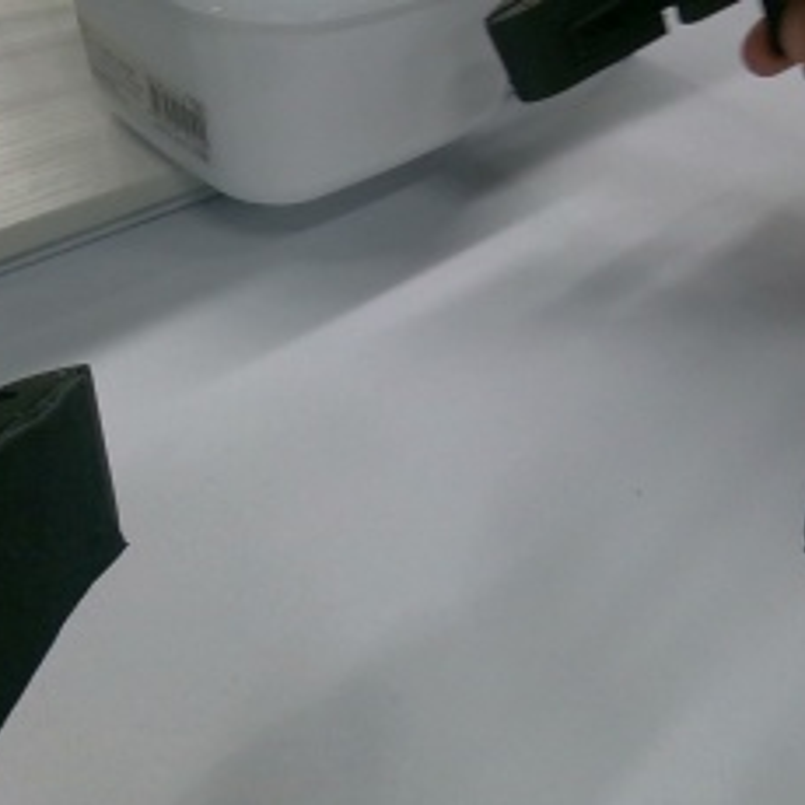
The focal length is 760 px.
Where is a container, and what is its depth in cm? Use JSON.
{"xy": [281, 92], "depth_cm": 19.6}
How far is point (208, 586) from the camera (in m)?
0.159
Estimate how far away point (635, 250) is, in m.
0.255
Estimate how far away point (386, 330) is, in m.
0.217
